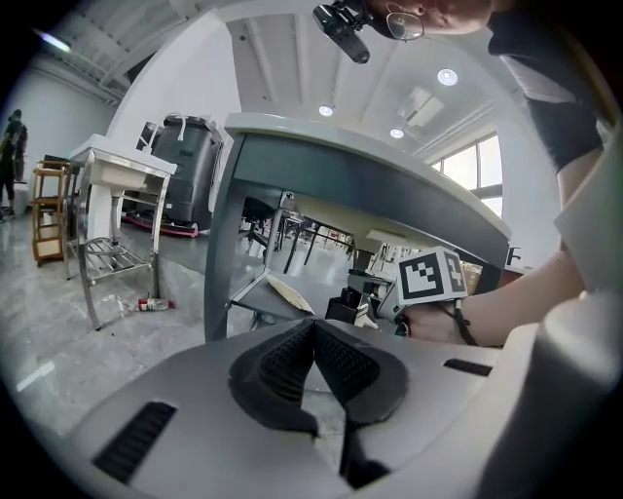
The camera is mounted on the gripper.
Along the camera's viewing axis, point <202, 240> is 1139 millimetres out.
Along the camera's viewing axis, point <342, 147> is 186 millimetres out.
How much farther point <380, 191> is than point <410, 276> from the camera: 30 millimetres.
